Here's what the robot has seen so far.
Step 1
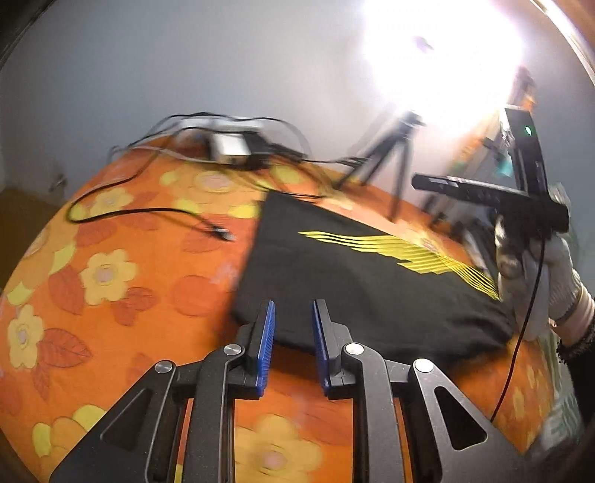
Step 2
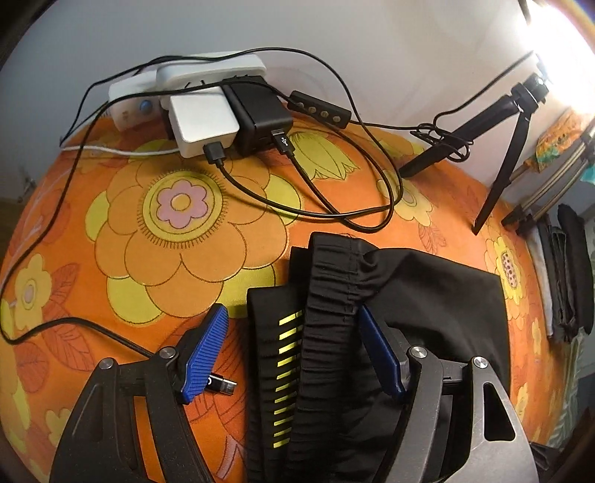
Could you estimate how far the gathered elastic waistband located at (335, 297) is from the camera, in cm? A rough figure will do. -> Depth: 12 cm.
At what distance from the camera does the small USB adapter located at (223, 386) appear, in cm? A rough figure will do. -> It's about 10 cm away.
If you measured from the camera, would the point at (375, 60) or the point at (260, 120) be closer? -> Looks like the point at (260, 120).
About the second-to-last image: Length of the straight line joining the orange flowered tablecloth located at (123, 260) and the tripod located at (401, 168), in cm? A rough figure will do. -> I get 42 cm.
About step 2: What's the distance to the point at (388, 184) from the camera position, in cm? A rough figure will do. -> Somewhere near 20 cm.
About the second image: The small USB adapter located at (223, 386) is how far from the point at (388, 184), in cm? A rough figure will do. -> 21 cm or so.
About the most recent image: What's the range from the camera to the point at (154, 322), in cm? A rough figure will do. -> That's 11 cm.
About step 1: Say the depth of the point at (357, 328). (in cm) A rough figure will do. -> The camera is 20 cm from the point at (357, 328).
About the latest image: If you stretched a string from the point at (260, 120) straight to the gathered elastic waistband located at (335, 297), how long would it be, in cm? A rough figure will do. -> Straight line: 13 cm.
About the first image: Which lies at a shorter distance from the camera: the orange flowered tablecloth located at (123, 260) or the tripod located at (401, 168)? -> It's the orange flowered tablecloth.
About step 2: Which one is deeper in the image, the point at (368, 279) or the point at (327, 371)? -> It's the point at (368, 279).
